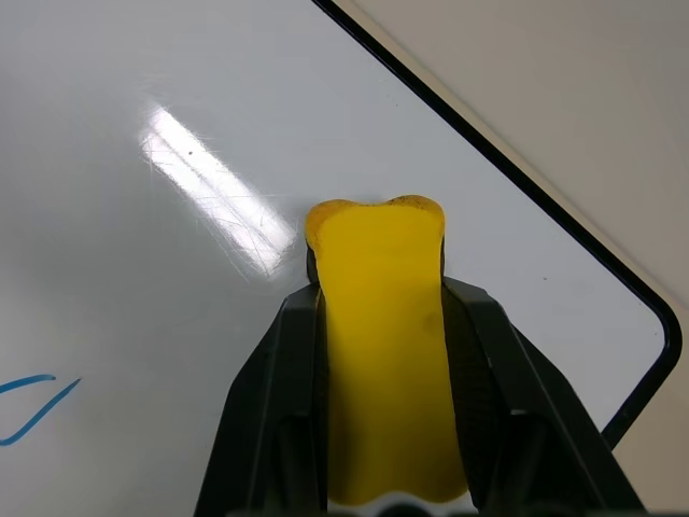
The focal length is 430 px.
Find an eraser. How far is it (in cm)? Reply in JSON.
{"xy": [382, 366], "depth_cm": 8.7}
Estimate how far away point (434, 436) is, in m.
0.084
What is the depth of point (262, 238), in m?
0.126
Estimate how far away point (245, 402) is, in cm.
6.5
